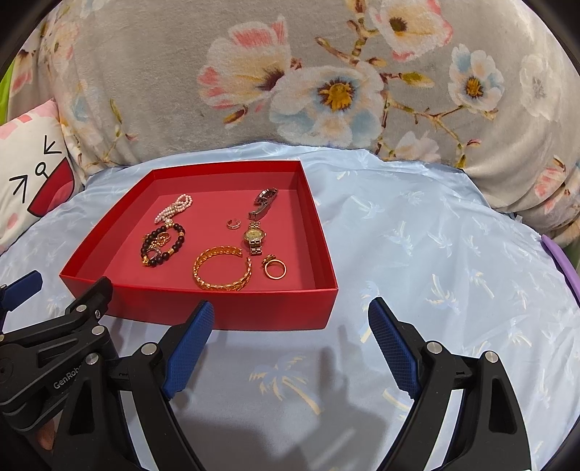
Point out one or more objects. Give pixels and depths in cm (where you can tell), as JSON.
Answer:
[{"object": "grey floral blanket", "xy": [326, 73], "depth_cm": 30.9}, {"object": "gold cuff", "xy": [222, 272], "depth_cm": 20.5}, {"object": "dark bead bracelet", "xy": [159, 242]}, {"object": "pearl strand", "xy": [174, 209]}, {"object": "red open box", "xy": [225, 312], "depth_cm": 14.0}, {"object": "small ring", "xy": [234, 224]}]

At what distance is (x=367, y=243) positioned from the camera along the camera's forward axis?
23.9cm

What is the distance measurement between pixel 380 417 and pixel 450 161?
1.758 feet

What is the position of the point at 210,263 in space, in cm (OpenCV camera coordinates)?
(-8.1, 2.0, 21.4)

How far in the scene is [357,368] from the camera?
13.7cm

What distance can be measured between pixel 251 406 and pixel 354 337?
3.57 inches

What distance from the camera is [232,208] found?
0.294m

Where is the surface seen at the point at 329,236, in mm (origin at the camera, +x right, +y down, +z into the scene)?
(43, -8, 254)

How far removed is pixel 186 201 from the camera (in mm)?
292

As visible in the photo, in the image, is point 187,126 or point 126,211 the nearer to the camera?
point 126,211

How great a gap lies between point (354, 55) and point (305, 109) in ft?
0.479

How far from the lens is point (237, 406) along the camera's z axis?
11.2cm

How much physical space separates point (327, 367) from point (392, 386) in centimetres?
5.1

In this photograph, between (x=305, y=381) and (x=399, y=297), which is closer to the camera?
(x=305, y=381)

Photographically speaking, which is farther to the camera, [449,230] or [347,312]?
[449,230]

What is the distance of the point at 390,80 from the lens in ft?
0.997

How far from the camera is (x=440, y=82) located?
0.277 m

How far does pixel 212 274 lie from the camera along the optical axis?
20.3 centimetres
